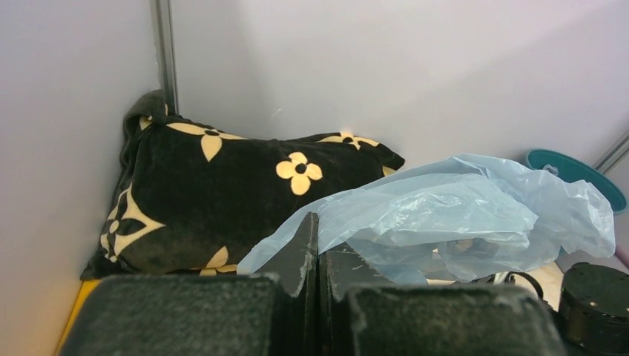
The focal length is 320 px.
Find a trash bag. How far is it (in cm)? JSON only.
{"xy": [466, 218], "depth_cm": 12.6}
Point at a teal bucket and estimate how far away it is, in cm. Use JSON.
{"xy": [569, 168], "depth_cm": 90.0}
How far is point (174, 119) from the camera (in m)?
0.677
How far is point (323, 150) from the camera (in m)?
0.755
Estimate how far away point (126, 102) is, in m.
0.577
